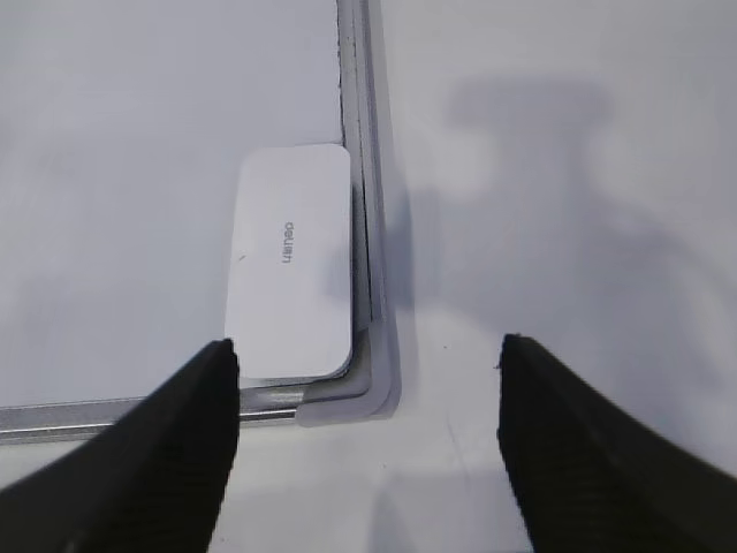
The z-distance from the camera to the eraser at (291, 263) is 28.5 cm.
To bring the tool in line with the eraser at (291, 263), nudge it left.
